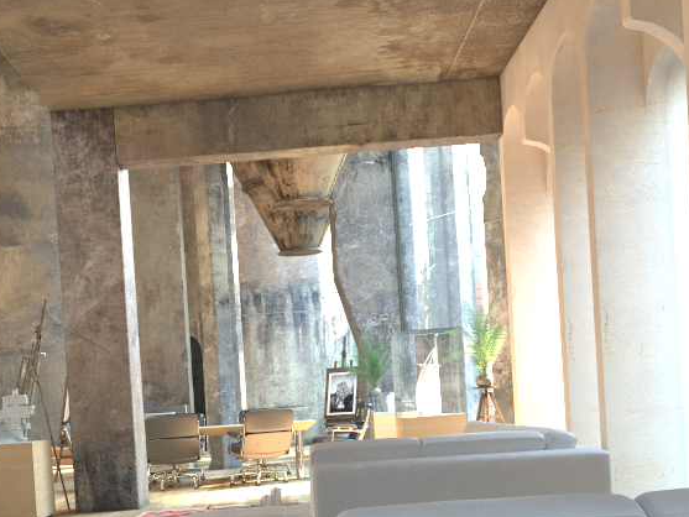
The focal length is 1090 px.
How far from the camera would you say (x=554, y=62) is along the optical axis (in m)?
8.72

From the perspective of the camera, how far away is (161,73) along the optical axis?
969 cm

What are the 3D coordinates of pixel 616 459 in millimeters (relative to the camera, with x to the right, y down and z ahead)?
(1847, 1369, 7479)

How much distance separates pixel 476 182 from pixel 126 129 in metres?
29.3

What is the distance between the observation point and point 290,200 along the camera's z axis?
15.0 meters

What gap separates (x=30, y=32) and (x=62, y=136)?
216 cm

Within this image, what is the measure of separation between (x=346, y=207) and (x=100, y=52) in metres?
8.36

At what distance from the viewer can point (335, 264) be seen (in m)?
17.0

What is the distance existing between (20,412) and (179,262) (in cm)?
932

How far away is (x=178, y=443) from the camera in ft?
40.2

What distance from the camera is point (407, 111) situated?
10666 millimetres

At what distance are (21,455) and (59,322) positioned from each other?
15.0m

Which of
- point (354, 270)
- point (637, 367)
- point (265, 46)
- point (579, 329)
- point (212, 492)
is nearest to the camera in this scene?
point (637, 367)

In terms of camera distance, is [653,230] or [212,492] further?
[212,492]

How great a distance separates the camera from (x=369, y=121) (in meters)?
10.6

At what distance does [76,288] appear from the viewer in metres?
10.3

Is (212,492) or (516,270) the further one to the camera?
(212,492)

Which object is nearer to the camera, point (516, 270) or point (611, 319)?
point (611, 319)

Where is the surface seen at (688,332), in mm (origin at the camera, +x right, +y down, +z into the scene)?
(8914, 1985, 29363)

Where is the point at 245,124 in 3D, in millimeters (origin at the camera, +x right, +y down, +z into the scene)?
(-948, -1254, 10579)

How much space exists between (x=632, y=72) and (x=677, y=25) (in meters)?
0.97

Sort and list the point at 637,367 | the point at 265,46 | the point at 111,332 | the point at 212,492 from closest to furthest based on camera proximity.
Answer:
the point at 637,367
the point at 265,46
the point at 111,332
the point at 212,492

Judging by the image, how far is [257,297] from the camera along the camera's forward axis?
2382cm
